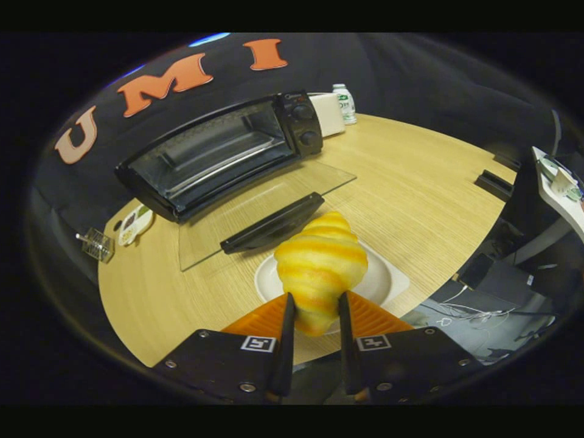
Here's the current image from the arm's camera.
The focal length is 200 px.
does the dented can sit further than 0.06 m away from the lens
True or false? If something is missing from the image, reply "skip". skip
